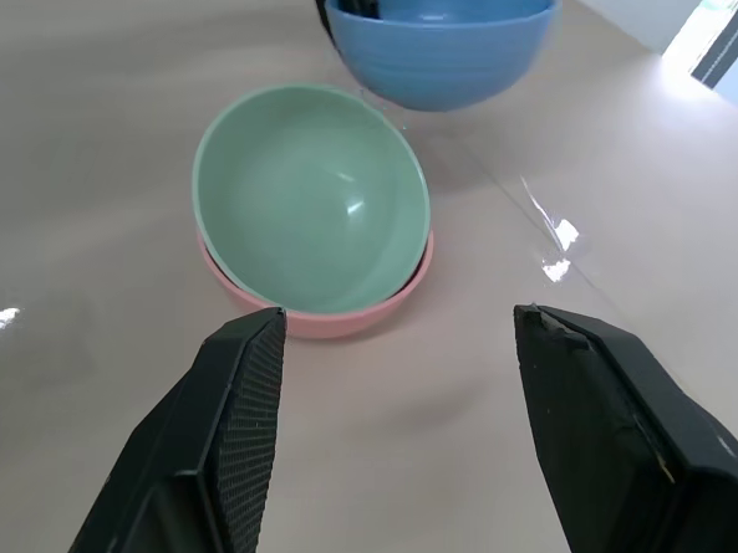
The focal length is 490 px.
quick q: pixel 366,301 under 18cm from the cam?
no
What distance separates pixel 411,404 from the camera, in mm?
roughly 276mm
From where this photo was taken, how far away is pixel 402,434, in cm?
roughly 26cm
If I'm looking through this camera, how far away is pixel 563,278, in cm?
roughly 36cm
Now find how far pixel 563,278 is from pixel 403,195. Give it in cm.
roughly 14cm
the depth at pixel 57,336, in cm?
roughly 26cm
